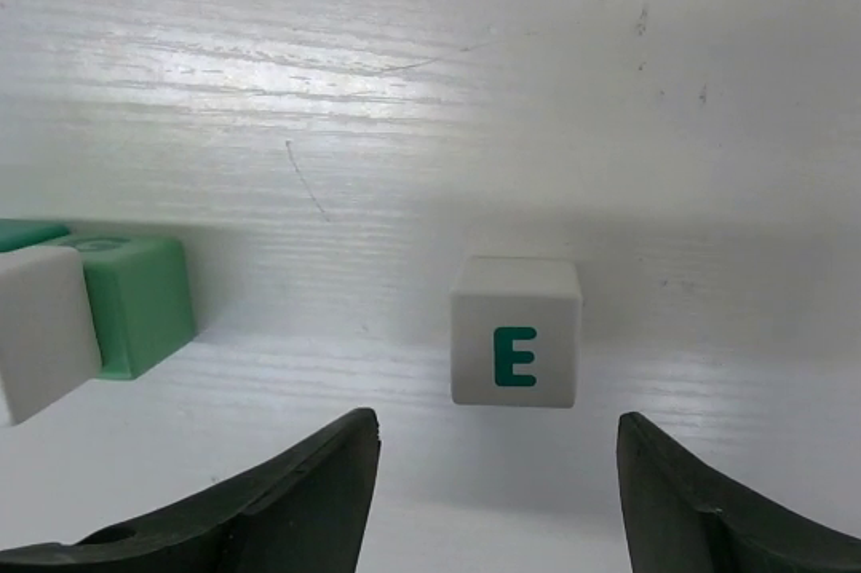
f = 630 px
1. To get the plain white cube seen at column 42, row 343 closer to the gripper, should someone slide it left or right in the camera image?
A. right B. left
A
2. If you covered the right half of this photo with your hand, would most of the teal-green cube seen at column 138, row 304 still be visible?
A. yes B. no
A
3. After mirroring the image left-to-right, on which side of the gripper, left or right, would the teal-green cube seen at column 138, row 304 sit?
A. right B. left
A
